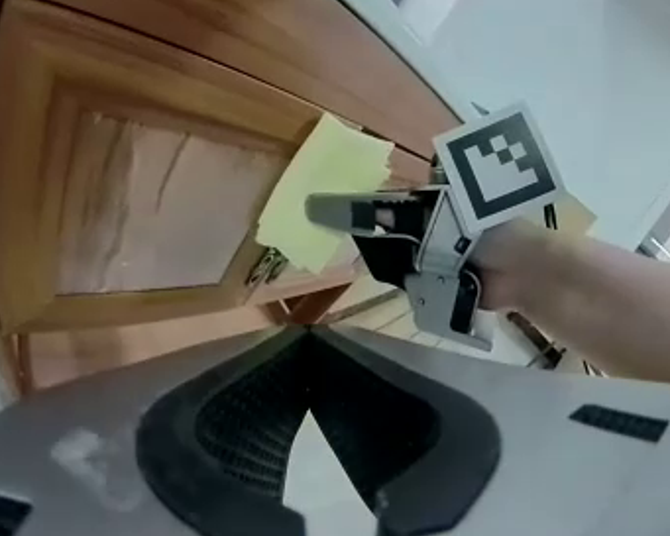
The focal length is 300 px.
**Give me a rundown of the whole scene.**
A hand-held gripper with a square black-and-white marker on it is pressing a pale yellow cloth or sheet against wooden cabinetry. A bare arm reaches in from the right. The dark jaws of the camera's own gripper fill the bottom of the view, and there's a pale surface at the upper right.

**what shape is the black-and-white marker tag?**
Square

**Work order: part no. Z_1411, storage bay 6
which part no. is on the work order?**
The part number is Z_1411.

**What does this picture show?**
A wrist-camera view of a second gripper, with an arm behind it, holding a pale yellow cloth or sheet against a wooden cabinet.

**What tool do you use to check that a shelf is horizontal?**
A spirit level

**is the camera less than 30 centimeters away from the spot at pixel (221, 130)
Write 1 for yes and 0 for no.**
1

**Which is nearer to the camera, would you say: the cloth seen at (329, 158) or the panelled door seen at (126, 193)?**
The panelled door.

